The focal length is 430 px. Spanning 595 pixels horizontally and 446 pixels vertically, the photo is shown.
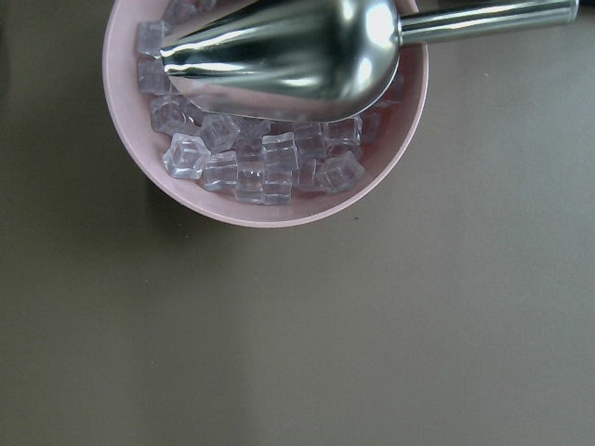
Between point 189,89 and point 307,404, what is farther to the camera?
point 307,404

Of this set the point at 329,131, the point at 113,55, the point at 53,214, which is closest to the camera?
the point at 113,55

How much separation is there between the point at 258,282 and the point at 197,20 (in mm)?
202

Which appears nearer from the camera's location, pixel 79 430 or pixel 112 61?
pixel 112 61

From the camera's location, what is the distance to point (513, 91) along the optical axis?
14.33 inches

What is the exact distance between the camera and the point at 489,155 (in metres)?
0.364

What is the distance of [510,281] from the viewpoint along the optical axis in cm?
36.6

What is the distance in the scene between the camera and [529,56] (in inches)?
14.33

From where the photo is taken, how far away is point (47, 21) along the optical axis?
1.160 feet

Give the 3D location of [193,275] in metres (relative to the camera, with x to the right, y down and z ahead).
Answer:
(-0.088, 0.045, 0.359)

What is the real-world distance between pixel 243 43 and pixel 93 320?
10.09 inches

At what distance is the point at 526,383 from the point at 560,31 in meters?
0.302

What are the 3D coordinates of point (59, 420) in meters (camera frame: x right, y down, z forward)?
(-0.200, 0.167, 0.358)

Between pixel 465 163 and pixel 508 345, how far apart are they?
0.523 ft

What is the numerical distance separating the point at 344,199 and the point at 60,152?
245 mm

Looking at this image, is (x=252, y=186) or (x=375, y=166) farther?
(x=252, y=186)

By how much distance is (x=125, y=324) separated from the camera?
35.9cm

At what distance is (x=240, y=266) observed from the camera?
1.181 feet

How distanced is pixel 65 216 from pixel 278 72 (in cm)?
22.6

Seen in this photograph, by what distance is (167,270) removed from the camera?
35.9cm

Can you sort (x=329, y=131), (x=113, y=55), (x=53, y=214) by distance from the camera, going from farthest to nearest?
1. (x=53, y=214)
2. (x=329, y=131)
3. (x=113, y=55)

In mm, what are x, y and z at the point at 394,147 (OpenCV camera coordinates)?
(60, -47, 270)

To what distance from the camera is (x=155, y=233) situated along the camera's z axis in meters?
0.358
